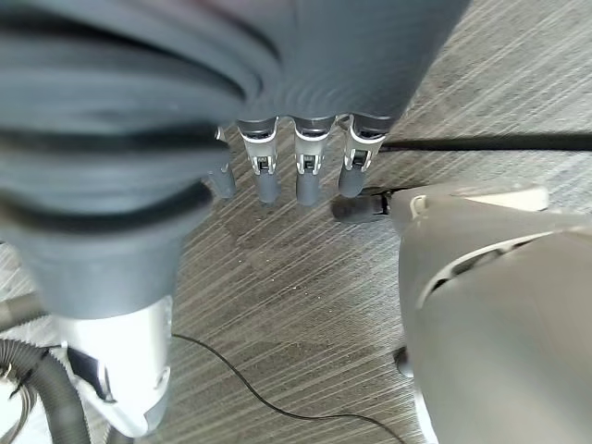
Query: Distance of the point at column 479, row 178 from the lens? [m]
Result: Depth: 0.548 m.
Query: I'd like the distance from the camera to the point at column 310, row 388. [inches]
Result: Maybe 26.9 in.
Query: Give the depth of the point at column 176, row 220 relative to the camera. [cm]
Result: That's 5.8 cm.
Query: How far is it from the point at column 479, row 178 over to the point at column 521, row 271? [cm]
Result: My estimate is 49.9 cm.
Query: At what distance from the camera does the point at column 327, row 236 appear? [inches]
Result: The point at column 327, row 236 sits about 24.1 in away.
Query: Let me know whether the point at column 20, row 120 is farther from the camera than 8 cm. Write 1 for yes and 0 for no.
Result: 0
